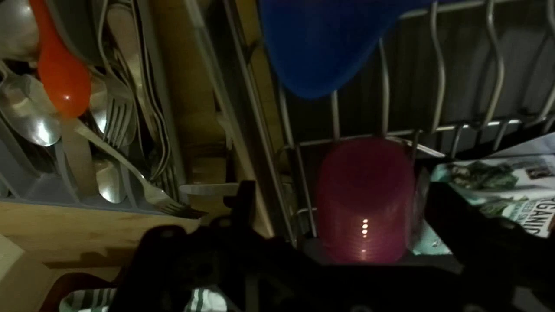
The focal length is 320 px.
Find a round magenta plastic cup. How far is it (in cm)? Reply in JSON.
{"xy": [366, 199], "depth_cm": 18.7}
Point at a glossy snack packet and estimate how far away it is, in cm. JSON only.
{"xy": [505, 180], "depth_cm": 22.0}
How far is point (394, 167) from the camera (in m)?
0.19
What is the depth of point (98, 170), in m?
0.33
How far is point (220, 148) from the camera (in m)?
0.33
